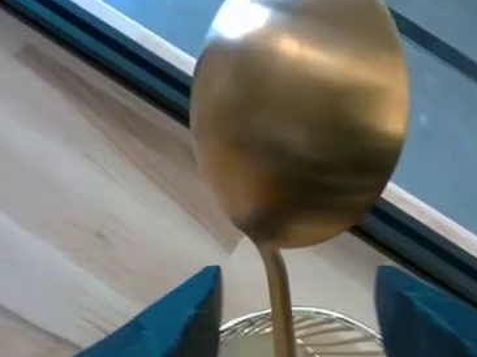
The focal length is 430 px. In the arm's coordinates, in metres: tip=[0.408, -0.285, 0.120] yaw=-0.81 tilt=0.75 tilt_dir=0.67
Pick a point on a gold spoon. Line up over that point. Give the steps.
Gold spoon: pixel (297, 115)
Spot straight below the gripper: (271, 341)
Offset right in the picture ≈ -0.009 m, after correcting for the viewing angle (in raw pixels, the point is right of the landing spot)
Offset up in the picture ≈ 0.025 m
Picture right, in the arm's axes = (cos(yaw), sin(yaw)) = (cos(-0.81), sin(-0.81)) = (0.689, -0.724)
Picture up, in the arm's axes = (-sin(yaw), cos(yaw)) = (0.724, 0.689)
Move = offset right · picture right + offset up · picture up = -0.009 · (0.689, -0.724) + 0.025 · (0.724, 0.689) = (0.012, 0.024) m
Target = tip + move = (0.408, -0.285) + (0.012, 0.024) = (0.420, -0.261) m
Length of the move = √(0.012² + 0.024²) = 0.027 m
Lined up before the move (within 0.02 m)? 0.027 ≥ 0.02, so no
